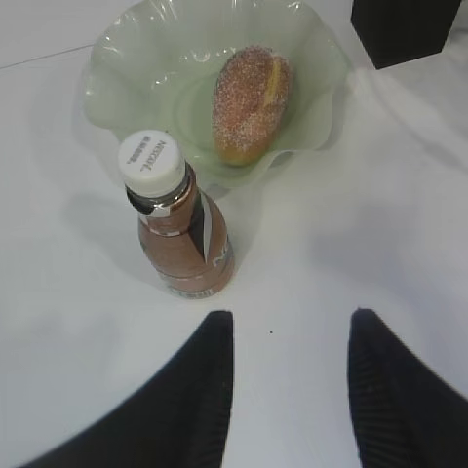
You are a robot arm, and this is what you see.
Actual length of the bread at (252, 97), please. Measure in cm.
10.2
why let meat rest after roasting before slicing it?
Resting helps the meat hold on to more of its juices when it's cut.
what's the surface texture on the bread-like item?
grainy, speckled, sugar-like coating
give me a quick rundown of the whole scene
A wrist camera looks down at a white tabletop, with two dark gripper fingers at the bottom edge. A brown bottle with a white cap stands in front of a pale green wavy-edged dish holding a bread-like item. Part of a black object shows at the top right.
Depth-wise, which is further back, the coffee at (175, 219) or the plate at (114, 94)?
plate
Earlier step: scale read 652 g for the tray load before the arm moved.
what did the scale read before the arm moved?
The scale read 652 g.
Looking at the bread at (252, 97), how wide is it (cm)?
5.8
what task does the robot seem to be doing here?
It looks like the gripper is about to handle the items on the table, though the exact task isn't clear.
